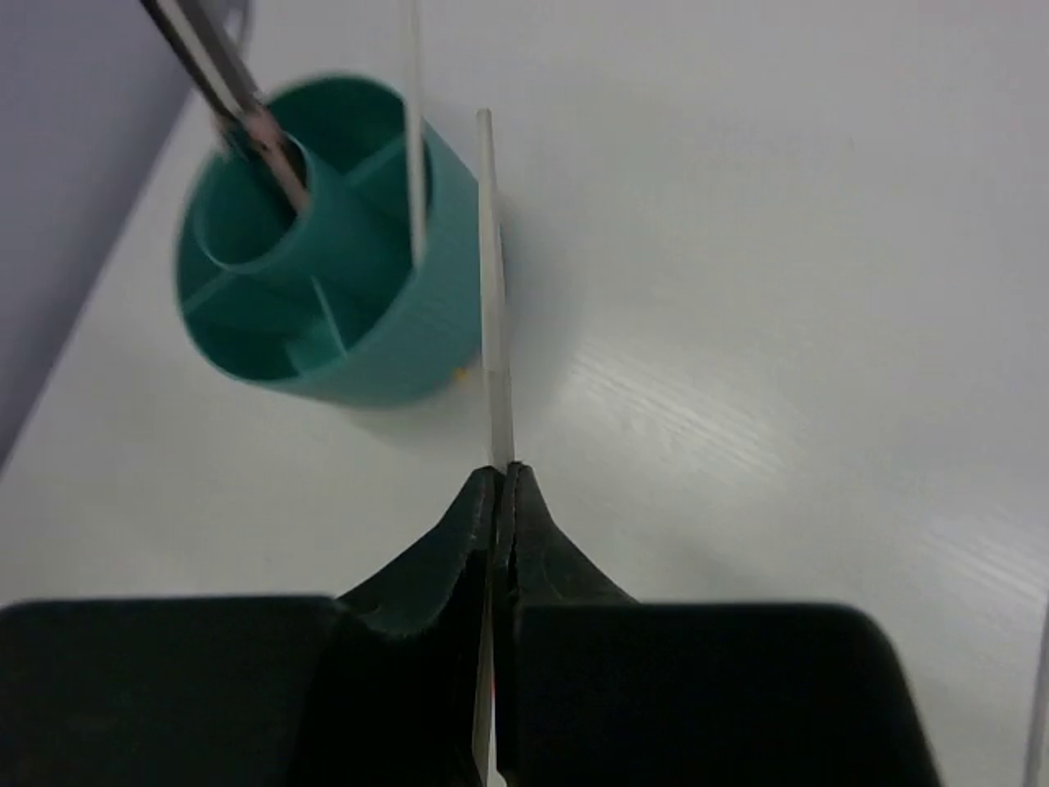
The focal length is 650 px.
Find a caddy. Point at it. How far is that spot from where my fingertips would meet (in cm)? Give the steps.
Where the fingertips would meet: pixel (504, 482), depth: about 14.9 cm
Caddy: pixel (377, 353), depth: about 26.9 cm
Ahead = object depth - fingertip depth = 26.9 - 14.9 = 12.0 cm
Right of the fingertips: about -5.7 cm
Down from the fingertips: about -3.8 cm
Distance = sqrt(ahead^2 + right^2 + down^2) = sqrt(12.0^2 + (-5.7)^2 + (-3.8)^2) = 13.8 cm
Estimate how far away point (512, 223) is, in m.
0.360
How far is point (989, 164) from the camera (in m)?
0.279
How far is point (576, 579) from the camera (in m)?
0.084
